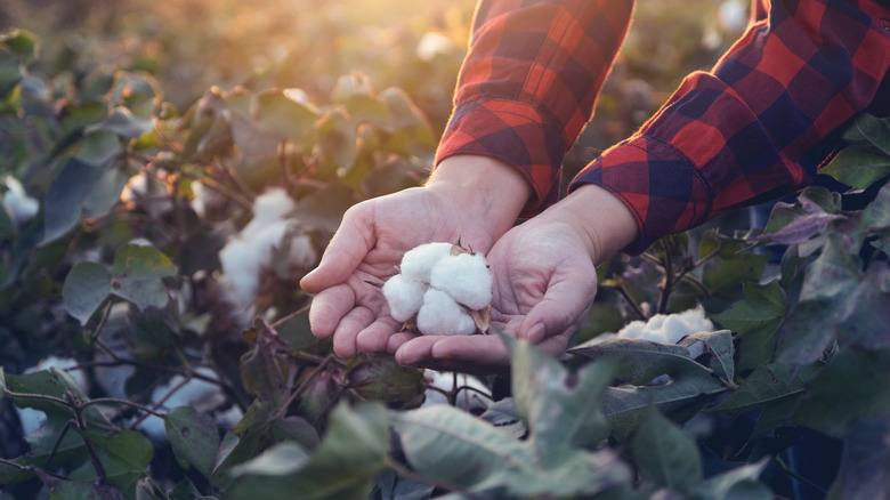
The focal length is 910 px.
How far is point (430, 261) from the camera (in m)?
0.719
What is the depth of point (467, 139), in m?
0.812
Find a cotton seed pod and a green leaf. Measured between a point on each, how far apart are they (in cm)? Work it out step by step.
Cotton seed pod: at (387, 381), depth ≈ 70.0 cm
Green leaf: at (644, 371), depth ≈ 62.1 cm
Difference across the image ≈ 18.2 cm
Depth difference = 70.0 − 62.1 = 7.9 cm
Total distance = √(difference across the image² + depth difference²) = √(18.2² + 7.9²) = 19.8 cm
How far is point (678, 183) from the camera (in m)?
0.721
